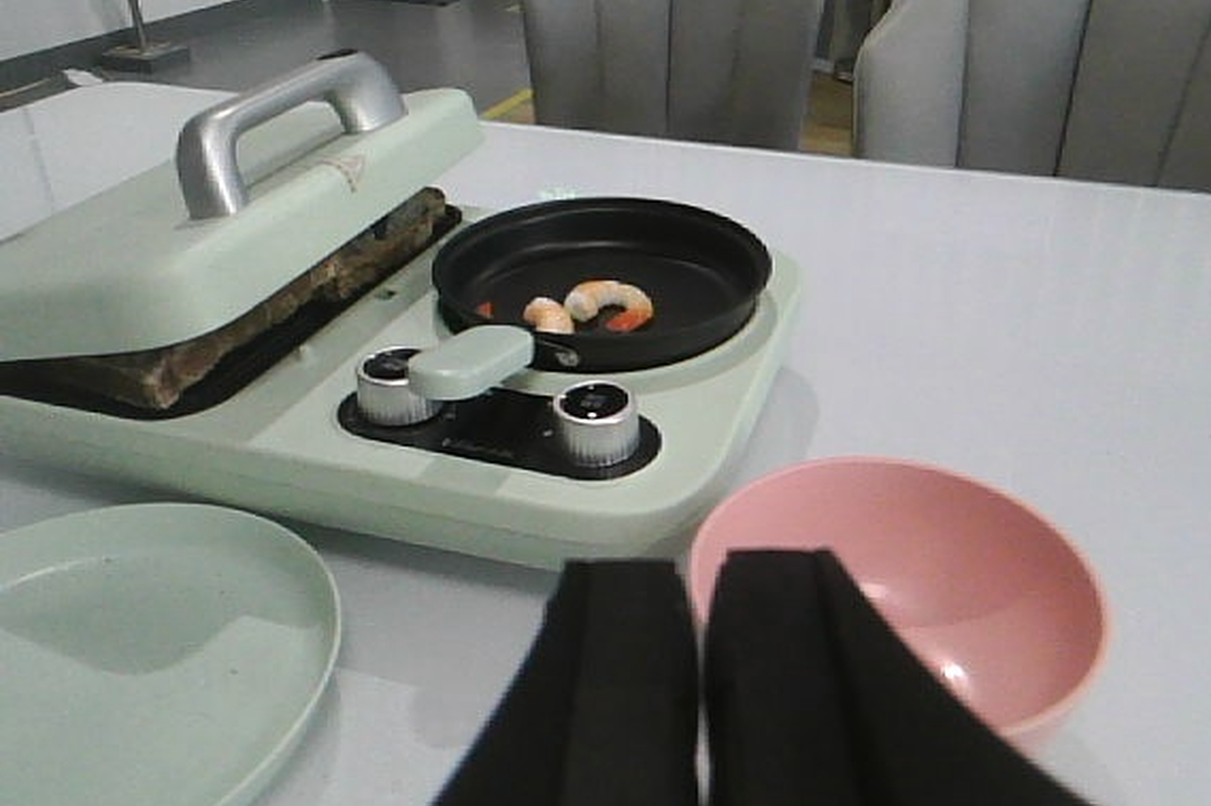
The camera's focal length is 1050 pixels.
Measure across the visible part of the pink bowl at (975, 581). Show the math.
Physical size ≈ 12.8 cm
Edges: (720, 504), (1103, 654)
Size in pixels = √((1103 - 720)² + (654 - 504)²) = 411 px
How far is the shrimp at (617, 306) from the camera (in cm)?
49.3
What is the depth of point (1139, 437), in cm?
51.7
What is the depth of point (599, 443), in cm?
38.4
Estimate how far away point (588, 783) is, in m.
0.075
